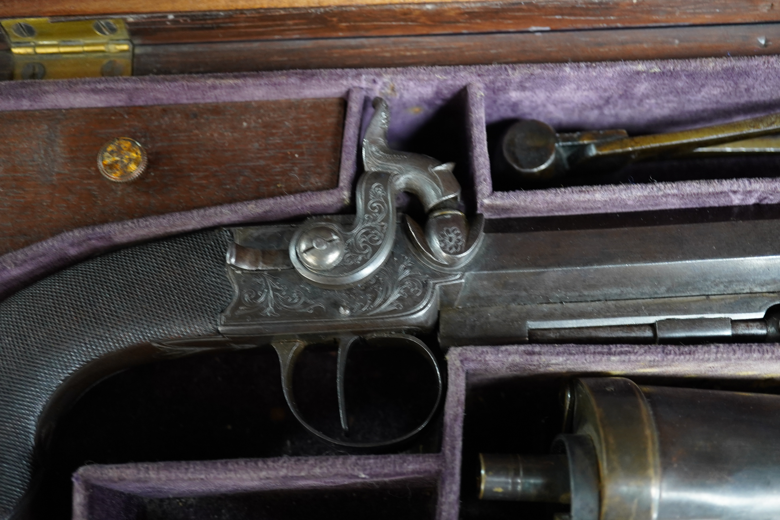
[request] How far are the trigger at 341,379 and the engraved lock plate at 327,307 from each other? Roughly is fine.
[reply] 1 in
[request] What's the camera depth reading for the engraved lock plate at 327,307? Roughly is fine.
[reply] 10 in
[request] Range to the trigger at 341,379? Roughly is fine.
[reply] 11 in
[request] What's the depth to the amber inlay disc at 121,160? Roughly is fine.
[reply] 11 in
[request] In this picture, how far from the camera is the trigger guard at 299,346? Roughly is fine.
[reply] 11 in
